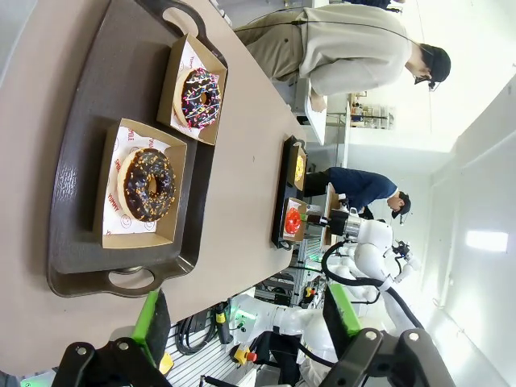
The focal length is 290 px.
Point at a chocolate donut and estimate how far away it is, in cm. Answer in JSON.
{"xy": [146, 173], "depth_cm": 33.3}
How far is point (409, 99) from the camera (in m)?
4.13
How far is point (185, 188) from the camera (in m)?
0.48
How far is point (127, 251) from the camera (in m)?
0.37
